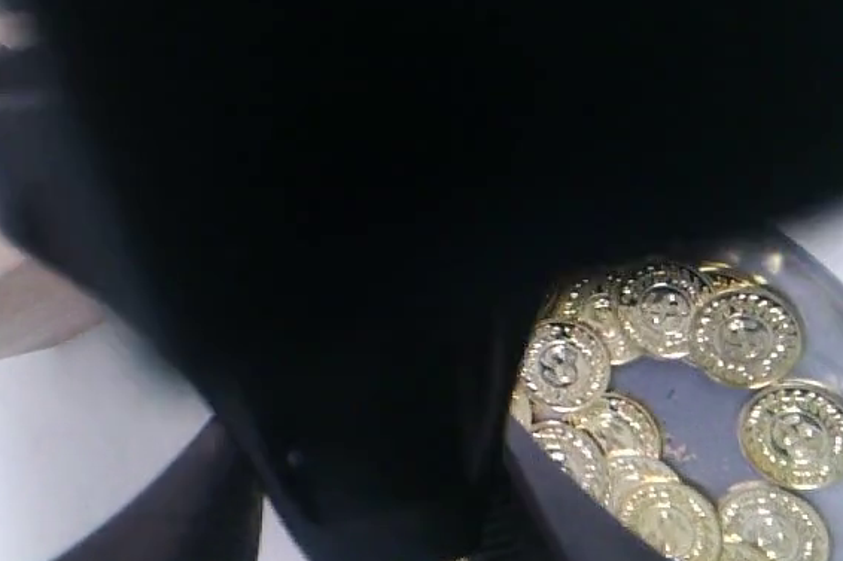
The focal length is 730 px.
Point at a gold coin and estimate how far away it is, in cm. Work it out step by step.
Pixel: (793, 421)
Opposite edges: (791, 380), (791, 488)
Size in pixels = 488 - 380 = 108 px
Actual size ~ 3.6 cm
Depth = focal length * actual size / size in pixels = 730 * 3.6 / 108 = 24.3 cm
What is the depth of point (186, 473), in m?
0.091
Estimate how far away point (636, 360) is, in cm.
26.2
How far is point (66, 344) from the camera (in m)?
0.366
